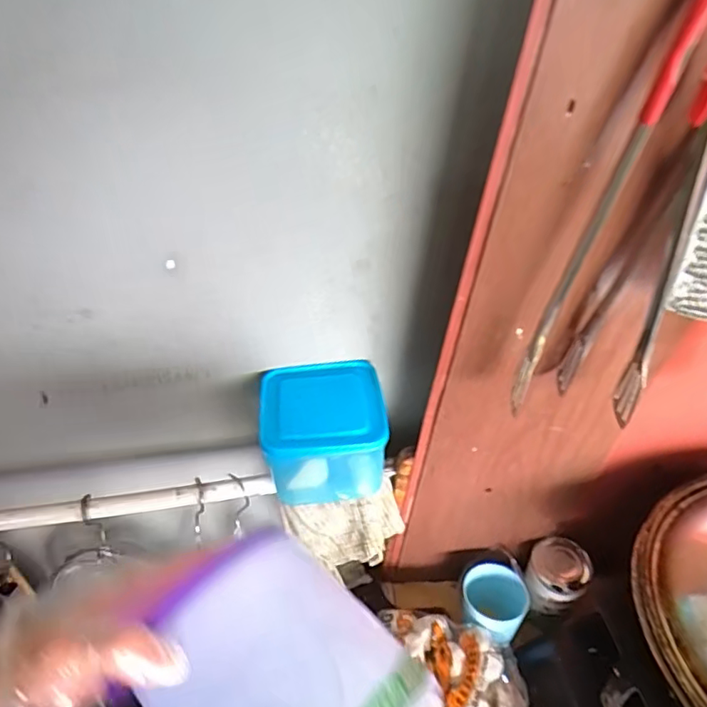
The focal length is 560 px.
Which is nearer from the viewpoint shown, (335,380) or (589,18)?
(589,18)

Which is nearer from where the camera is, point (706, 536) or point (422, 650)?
point (706, 536)

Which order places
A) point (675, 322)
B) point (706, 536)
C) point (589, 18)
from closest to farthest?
point (589, 18) < point (675, 322) < point (706, 536)

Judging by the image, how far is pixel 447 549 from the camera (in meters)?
0.74

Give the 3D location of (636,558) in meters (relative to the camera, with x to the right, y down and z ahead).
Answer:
(0.271, 0.196, 0.540)

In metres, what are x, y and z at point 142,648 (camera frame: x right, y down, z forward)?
(-0.110, 0.154, 0.294)

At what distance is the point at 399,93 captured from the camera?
50.7cm

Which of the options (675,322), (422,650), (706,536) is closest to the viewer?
(675,322)

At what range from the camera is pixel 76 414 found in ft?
2.20

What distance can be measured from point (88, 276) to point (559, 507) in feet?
1.96

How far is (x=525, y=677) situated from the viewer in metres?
0.65

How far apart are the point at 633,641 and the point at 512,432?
23.7cm

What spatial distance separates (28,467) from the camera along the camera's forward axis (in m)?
0.72

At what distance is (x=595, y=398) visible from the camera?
0.56 meters

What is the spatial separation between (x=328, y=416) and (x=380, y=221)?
0.20 meters

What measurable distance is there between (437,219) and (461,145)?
79 mm

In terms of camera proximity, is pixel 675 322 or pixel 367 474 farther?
pixel 367 474

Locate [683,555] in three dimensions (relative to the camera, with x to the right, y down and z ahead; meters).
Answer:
(0.324, 0.198, 0.554)

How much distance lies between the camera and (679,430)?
60.5 cm

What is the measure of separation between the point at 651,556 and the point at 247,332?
1.535 feet

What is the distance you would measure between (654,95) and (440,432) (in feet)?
1.16

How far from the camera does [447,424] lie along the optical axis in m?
0.57

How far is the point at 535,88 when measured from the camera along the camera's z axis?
35.4 centimetres
